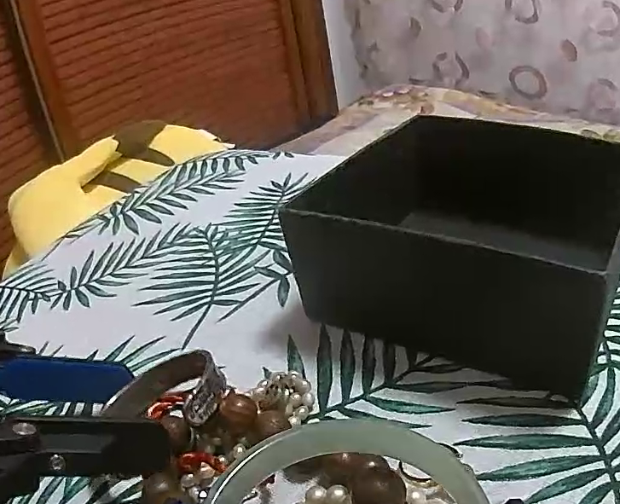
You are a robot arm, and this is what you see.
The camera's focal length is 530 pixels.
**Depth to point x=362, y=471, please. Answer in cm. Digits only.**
14.3

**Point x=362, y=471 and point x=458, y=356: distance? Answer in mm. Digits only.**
71

